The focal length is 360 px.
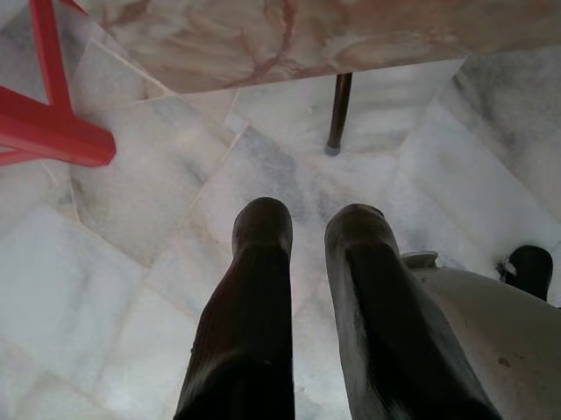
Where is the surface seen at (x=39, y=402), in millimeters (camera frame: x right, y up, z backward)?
(-489, -389, -704)

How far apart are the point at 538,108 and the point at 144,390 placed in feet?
2.93

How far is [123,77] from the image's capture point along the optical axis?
0.66m

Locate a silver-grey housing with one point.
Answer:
[492,332]

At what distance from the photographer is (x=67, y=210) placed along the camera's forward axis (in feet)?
2.25

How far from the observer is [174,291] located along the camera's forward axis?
2.189ft

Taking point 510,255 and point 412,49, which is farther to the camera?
point 510,255

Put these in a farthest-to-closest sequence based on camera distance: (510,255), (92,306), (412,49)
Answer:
1. (92,306)
2. (510,255)
3. (412,49)

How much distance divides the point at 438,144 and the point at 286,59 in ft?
1.30

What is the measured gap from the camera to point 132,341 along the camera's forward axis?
0.68m

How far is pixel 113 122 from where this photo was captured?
2.198 ft

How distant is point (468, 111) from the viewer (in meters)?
0.61

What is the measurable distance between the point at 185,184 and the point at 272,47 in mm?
407

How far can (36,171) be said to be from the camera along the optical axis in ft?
2.26

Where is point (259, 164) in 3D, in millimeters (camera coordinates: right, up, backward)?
(-41, 84, -643)

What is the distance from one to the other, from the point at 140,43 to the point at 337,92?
0.916ft

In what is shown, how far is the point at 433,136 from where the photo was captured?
0.61m
